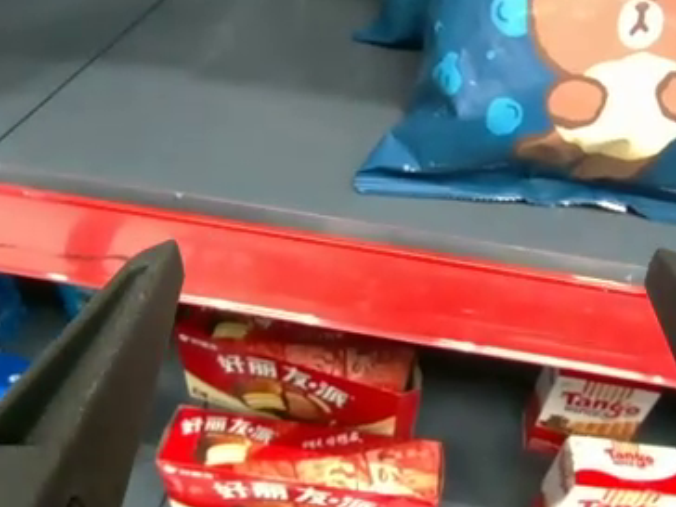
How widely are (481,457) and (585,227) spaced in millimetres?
423

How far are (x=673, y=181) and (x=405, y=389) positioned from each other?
358 millimetres

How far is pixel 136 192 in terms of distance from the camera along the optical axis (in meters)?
0.278

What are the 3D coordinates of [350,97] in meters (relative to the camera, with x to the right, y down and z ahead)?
(0.008, -0.089, 0.353)

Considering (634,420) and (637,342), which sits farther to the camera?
(634,420)

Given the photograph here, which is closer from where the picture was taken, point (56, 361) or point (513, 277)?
point (56, 361)

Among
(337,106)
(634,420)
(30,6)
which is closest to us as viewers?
(337,106)

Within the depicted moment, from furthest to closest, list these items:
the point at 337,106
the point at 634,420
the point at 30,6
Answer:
the point at 634,420 > the point at 30,6 > the point at 337,106

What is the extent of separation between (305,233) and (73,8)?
283 mm

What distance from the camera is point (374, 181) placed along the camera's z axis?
0.285 metres

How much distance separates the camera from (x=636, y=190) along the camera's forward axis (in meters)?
0.280

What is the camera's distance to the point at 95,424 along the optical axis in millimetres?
85

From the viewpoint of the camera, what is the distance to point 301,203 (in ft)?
0.905

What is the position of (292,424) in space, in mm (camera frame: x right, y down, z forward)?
(-40, 155, 545)

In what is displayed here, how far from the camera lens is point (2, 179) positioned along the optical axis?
0.288 meters

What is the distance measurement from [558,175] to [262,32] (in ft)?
0.766

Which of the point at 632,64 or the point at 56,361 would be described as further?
the point at 632,64

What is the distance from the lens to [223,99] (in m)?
0.345

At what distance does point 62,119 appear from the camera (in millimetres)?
322

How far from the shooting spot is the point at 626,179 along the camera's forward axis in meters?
0.273

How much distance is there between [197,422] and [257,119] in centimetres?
32.0

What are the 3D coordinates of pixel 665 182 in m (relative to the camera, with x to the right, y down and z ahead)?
(0.152, -0.033, 0.273)
